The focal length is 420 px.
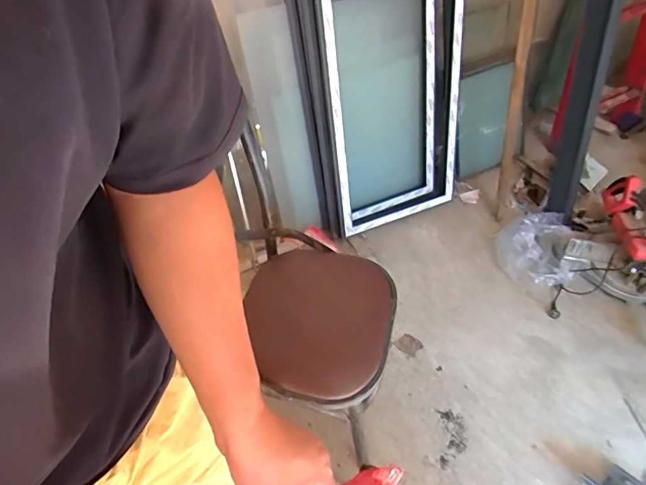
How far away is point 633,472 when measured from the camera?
124.8 centimetres

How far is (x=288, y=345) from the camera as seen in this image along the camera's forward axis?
38.33 inches

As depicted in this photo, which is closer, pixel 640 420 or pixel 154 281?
pixel 154 281

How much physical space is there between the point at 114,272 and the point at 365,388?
689 millimetres

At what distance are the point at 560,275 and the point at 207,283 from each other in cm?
146.7

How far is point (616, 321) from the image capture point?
5.039 ft

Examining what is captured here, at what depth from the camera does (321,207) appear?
1.708 metres

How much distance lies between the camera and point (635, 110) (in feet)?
6.532

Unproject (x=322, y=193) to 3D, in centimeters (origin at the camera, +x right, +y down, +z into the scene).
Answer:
(-0.4, -19.4, 168.4)

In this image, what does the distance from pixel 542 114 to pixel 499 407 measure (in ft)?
4.984

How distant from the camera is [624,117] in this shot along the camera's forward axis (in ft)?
7.006

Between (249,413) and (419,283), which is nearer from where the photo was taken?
(249,413)

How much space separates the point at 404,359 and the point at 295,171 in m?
0.822

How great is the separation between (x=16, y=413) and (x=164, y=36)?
220 millimetres

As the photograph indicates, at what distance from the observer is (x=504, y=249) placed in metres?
1.681

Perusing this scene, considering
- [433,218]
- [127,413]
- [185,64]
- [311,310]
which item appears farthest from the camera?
[433,218]

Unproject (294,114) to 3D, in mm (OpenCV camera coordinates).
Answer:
(-108, -473, 1569)

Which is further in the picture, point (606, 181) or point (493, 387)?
point (606, 181)

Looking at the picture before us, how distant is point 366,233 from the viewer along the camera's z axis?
1.798m

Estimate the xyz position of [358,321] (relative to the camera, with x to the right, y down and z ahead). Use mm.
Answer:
(85, 194, 1049)

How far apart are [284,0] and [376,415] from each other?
52.34 inches

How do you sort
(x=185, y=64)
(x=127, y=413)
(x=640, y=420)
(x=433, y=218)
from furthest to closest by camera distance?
(x=433, y=218) → (x=640, y=420) → (x=127, y=413) → (x=185, y=64)

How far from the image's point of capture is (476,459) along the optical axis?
126.0cm
